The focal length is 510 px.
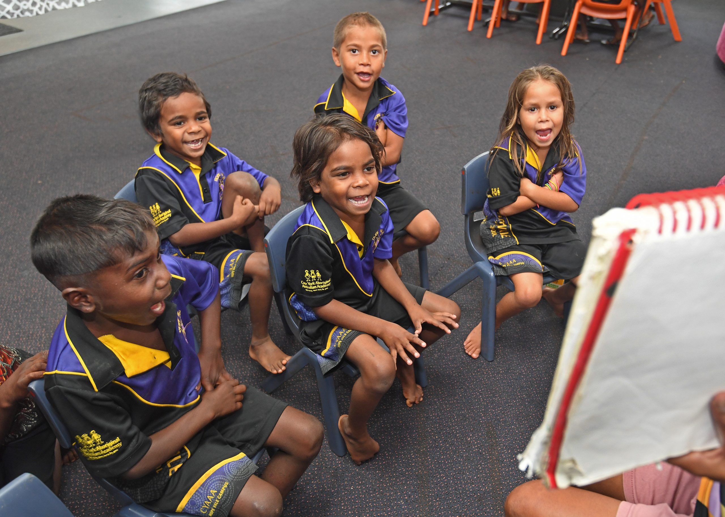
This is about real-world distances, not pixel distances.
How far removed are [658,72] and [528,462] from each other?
14.2 ft

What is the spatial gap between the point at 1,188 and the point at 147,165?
1646mm

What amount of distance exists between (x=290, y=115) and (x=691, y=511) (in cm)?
307

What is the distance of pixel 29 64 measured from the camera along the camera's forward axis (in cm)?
429

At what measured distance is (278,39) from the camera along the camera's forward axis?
4.73 m

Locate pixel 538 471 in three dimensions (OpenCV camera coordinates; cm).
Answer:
(18, 22, 52)

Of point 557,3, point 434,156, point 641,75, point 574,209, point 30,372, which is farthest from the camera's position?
point 557,3

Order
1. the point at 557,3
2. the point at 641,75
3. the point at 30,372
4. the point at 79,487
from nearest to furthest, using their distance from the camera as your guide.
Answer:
the point at 30,372, the point at 79,487, the point at 641,75, the point at 557,3

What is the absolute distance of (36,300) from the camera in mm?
1989

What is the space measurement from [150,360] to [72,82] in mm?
3736

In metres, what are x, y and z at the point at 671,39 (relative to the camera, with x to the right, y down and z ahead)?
(2.73, -1.93, 4.55)

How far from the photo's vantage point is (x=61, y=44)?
185 inches

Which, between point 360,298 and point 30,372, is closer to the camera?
point 30,372

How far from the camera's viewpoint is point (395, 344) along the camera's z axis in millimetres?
1370

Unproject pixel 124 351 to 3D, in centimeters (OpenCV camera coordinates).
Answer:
(-48, 19, 104)

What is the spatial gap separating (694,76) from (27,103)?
193 inches

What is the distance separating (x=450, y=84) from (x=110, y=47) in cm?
308

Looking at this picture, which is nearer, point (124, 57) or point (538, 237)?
point (538, 237)

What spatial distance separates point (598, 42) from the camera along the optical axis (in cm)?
448

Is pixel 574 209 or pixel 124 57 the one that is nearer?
pixel 574 209

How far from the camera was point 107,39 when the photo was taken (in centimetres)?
480

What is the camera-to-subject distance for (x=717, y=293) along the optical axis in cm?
45

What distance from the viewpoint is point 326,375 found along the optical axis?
140 centimetres
